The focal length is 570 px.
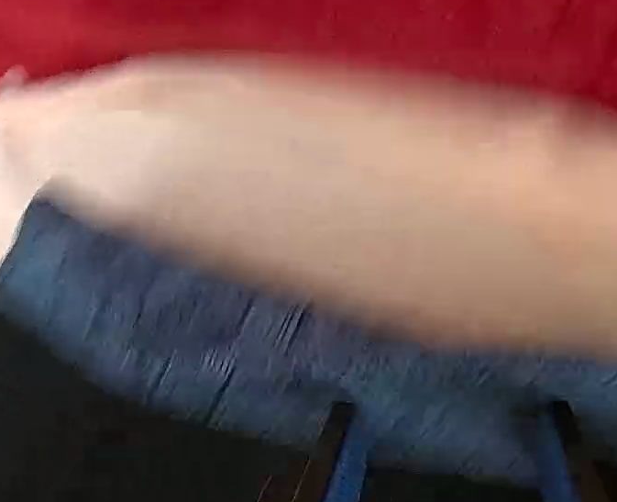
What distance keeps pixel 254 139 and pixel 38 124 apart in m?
0.20

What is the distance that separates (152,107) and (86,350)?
0.359 feet

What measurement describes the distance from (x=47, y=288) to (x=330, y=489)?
0.533ft

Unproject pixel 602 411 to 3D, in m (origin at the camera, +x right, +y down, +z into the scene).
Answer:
(0.072, 0.041, 0.123)

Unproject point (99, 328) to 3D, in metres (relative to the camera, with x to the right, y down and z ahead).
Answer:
(-0.079, 0.027, 0.200)

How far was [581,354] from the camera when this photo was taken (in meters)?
0.13

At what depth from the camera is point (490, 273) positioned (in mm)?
145

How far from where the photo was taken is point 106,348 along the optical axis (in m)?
0.20

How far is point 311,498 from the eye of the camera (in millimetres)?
93

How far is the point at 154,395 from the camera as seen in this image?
184 mm

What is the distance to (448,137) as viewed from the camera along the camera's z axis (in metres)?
0.16

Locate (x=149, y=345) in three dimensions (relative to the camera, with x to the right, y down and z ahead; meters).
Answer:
(-0.056, 0.031, 0.189)

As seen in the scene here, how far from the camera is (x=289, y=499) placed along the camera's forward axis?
0.09 m

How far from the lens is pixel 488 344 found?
0.14 metres

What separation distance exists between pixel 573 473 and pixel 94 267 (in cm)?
17.8

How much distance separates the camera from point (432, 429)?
14.3 centimetres
